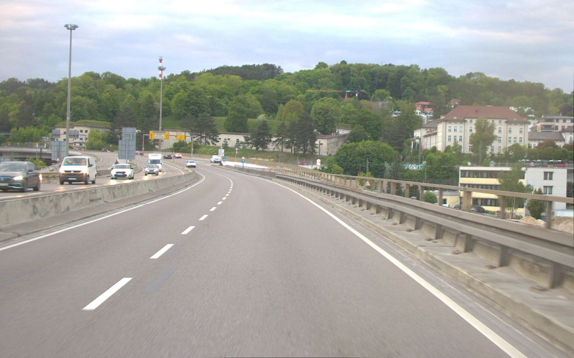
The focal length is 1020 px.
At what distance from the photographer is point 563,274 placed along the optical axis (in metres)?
10.6

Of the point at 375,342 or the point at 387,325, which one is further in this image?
the point at 387,325

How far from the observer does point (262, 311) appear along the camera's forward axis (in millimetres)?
10428

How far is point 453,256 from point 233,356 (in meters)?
7.64

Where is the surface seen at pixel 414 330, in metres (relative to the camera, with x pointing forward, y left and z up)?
(9.39, -1.19, -1.42)

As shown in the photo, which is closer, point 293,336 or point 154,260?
point 293,336

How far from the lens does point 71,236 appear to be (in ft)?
68.3

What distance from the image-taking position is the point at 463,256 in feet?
49.9

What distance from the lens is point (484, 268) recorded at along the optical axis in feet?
43.6

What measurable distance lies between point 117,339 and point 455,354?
285cm

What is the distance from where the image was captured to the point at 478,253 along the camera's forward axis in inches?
597

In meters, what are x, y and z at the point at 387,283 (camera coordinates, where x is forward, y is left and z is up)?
(13.23, -1.33, -1.39)

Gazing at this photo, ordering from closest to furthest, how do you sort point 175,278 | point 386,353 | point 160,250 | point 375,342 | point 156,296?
1. point 386,353
2. point 375,342
3. point 156,296
4. point 175,278
5. point 160,250

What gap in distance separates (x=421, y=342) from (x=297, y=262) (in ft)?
23.0

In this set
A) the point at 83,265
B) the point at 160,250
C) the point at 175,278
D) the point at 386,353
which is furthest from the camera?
the point at 160,250

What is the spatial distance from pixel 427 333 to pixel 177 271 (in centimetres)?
585

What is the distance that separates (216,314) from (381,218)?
625 inches

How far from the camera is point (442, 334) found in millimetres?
9206

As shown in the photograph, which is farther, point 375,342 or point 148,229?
point 148,229

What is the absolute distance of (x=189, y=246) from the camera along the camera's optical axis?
18.7m

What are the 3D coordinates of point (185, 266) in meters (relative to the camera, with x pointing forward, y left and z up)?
(14.90, 1.45, -1.33)

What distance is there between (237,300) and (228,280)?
1.89 metres

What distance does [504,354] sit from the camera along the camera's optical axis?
8155mm
